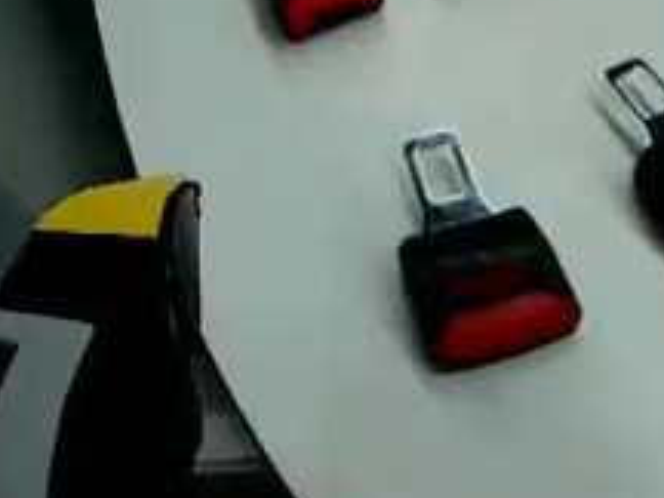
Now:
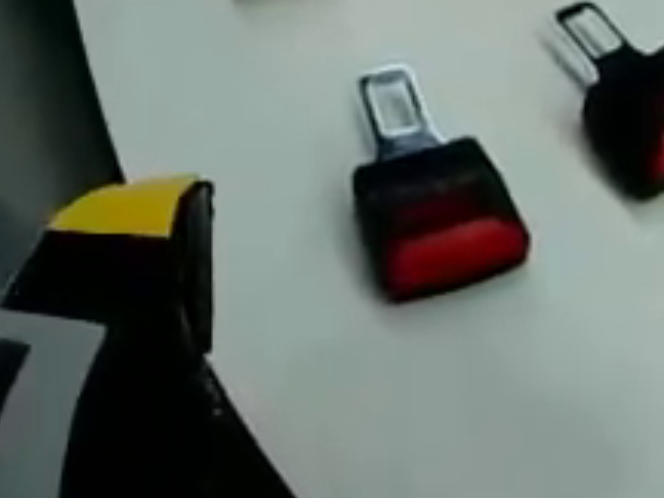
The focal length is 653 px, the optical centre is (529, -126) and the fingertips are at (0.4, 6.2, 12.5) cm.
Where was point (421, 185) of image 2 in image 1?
[470, 257]
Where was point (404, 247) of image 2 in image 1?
[453, 319]
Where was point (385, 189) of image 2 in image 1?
[434, 261]
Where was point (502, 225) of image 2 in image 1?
[553, 298]
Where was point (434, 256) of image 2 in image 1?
[484, 328]
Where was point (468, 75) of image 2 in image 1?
[516, 135]
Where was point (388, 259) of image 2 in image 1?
[437, 331]
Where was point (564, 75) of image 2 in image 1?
[615, 137]
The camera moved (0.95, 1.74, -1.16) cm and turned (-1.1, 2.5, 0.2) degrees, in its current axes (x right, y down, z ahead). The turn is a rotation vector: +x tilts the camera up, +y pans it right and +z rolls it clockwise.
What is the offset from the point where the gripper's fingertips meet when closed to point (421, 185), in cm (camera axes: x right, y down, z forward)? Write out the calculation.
In image 1: (470, 257)
Lens distortion: too large to triangulate
Depth: about 19.7 cm
Right of the camera: about -3.6 cm
Down from the camera: about 10.3 cm
From the fingertips = (right, down, depth) - fingertips = (-3.6, 10.3, 19.7) - (0.4, 6.2, 12.5) = (-4.0, 4.1, 7.2) cm
Between the fingers? no
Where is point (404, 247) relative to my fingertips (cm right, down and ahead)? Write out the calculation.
In image 1: (453, 319)
Lens distortion: too large to triangulate
Depth: about 18.0 cm
Right of the camera: about -4.0 cm
Down from the camera: about 11.8 cm
From the fingertips = (right, down, depth) - fingertips = (-4.0, 11.8, 18.0) - (0.4, 6.2, 12.5) = (-4.4, 5.6, 5.5) cm
Between the fingers? no
